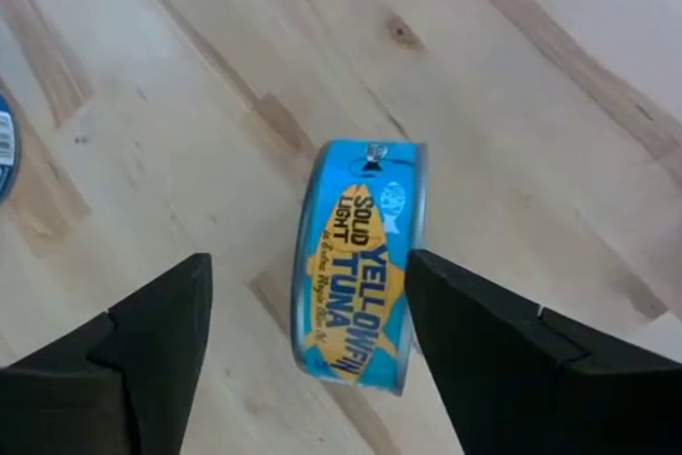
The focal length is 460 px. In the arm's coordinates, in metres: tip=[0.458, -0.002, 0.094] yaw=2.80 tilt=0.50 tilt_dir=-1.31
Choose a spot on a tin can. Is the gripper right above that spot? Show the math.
Tin can: pixel (366, 193)
Going straight down, the gripper lands at: (332, 269)
Gap right in the picture ≈ 0.009 m
Gap up in the picture ≈ 0.021 m
Picture right, in the arm's axes = (cos(yaw), sin(yaw)) = (cos(2.80), sin(2.80)) = (-0.942, 0.335)
Picture up, in the arm's axes = (-sin(yaw), cos(yaw)) = (-0.335, -0.942)
Move = gap right × picture right + gap up × picture up = 0.009 × (-0.942, 0.335) + 0.021 × (-0.335, -0.942) = (-0.016, -0.017) m
New position = tip + move = (0.458, -0.002) + (-0.016, -0.017) = (0.442, -0.019) m
Length of the move = √((-0.016)² + (-0.017)²) = 0.023 m
Lined up (within 0.02 m)? 0.023 ≥ 0.02, so no
